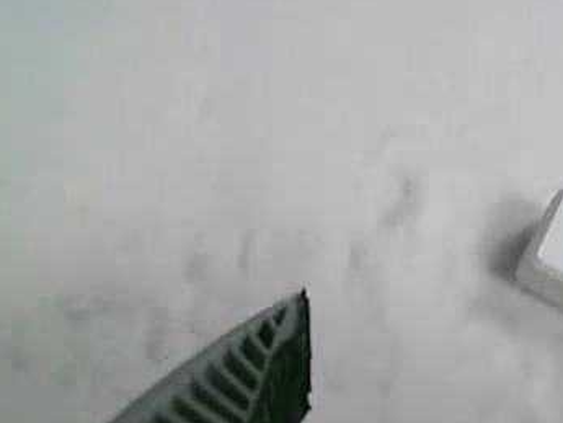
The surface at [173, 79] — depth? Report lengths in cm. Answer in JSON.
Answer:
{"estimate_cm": 27.9}
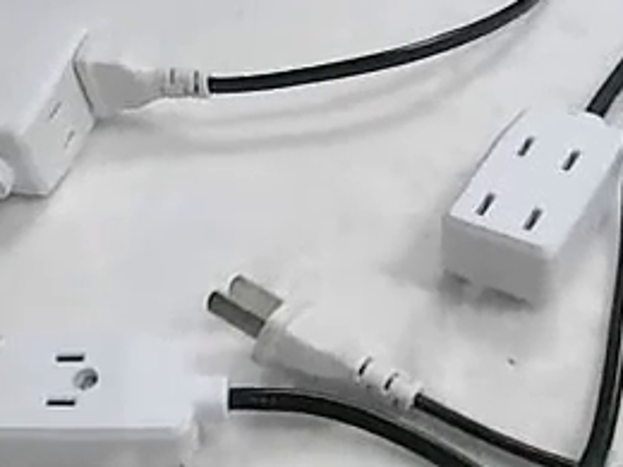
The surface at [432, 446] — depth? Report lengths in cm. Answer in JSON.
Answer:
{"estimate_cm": 23.9}
